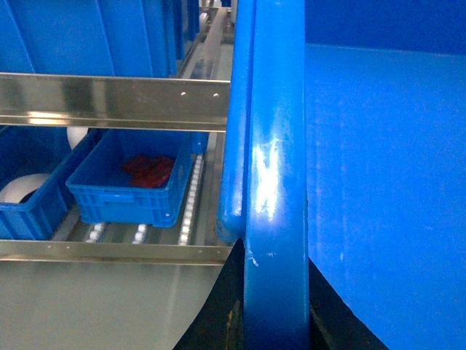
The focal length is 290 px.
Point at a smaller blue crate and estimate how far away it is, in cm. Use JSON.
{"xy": [104, 193], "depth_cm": 93.2}
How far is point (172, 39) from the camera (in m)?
0.514
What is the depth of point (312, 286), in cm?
7.7
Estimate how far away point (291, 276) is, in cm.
6.6
